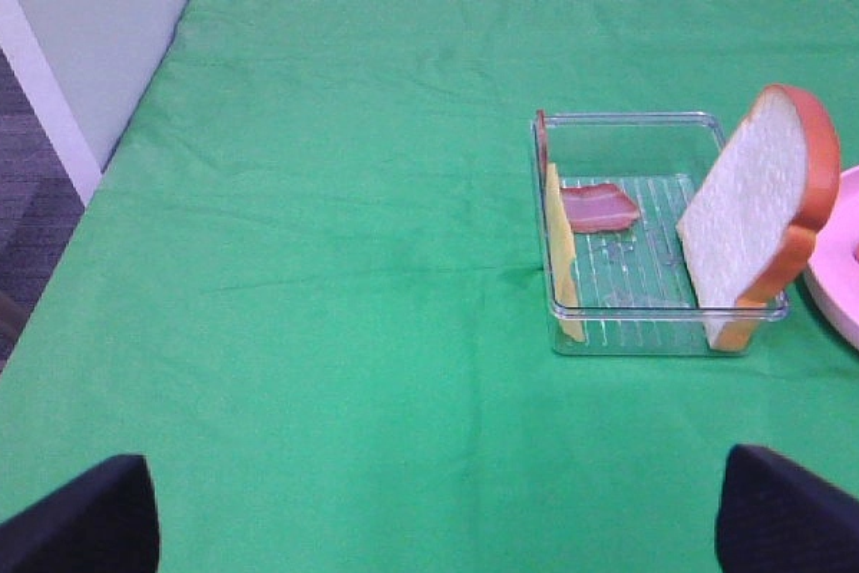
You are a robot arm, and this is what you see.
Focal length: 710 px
Which side of the bacon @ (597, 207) is its near side to the gripper, left or right, as the camera sees it?
left
Counting the crust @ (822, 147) and the bacon, how many lie further left in the image than the bacon: none or one?
none
Would packing the crust away shrink the tally of items right of the gripper in the camera's view?
yes
To shove the plate @ (848, 293) toward the middle of the image, which side of it do you press on, right or left?
right
